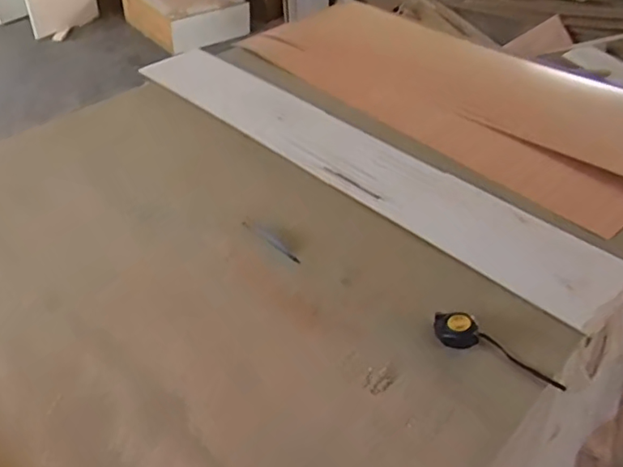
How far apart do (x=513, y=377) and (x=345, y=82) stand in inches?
45.95

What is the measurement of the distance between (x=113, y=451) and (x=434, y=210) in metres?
0.736

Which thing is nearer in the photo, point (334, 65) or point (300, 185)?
point (300, 185)

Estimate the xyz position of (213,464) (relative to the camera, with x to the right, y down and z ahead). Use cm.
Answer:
(-12.9, 30.5, 71.8)

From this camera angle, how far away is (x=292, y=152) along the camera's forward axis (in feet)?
4.136

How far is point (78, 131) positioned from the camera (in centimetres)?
130.7

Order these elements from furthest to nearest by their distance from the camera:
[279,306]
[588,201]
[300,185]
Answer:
[588,201]
[300,185]
[279,306]

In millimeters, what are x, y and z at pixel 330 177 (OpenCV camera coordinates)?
(39, -119, 1185)

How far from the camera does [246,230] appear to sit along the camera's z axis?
103.4 centimetres

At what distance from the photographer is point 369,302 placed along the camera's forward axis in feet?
3.340

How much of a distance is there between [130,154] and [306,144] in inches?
16.00

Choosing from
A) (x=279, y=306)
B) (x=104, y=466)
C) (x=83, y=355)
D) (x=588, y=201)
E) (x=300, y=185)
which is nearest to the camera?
(x=104, y=466)

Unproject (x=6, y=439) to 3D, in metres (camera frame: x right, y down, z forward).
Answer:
(-0.409, 0.277, 0.711)

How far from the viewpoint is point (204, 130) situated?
130.8cm

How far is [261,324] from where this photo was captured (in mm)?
879

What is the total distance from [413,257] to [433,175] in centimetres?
24.8

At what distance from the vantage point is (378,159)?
1239 millimetres

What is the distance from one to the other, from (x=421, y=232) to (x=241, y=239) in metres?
0.352

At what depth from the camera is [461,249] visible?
103.3cm

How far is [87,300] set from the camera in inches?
35.21

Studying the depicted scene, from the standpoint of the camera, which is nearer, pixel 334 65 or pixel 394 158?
pixel 394 158

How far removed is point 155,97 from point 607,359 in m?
1.232

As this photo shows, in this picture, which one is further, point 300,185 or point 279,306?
point 300,185
